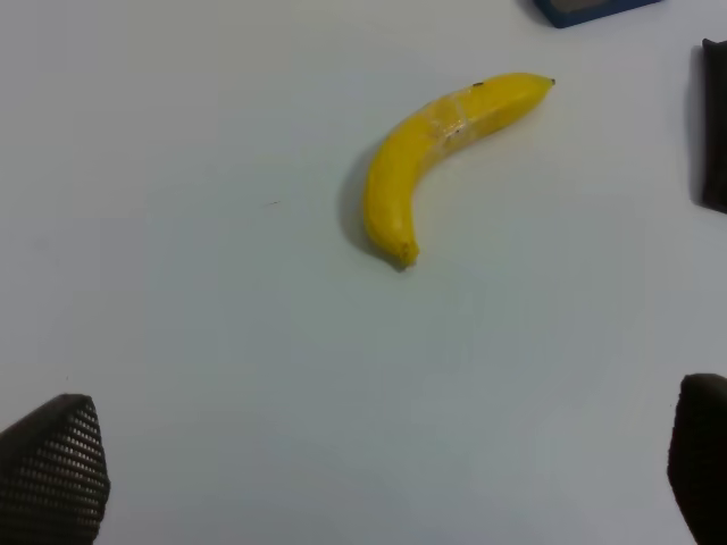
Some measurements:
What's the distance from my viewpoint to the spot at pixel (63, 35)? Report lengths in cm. 54.7 cm
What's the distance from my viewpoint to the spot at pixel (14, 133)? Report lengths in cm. 48.9 cm
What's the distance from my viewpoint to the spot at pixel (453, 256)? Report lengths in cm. 43.1 cm
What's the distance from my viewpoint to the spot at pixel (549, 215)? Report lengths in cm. 44.9 cm
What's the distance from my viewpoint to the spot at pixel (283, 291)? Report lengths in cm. 41.7 cm
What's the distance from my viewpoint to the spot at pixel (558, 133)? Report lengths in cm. 48.9 cm
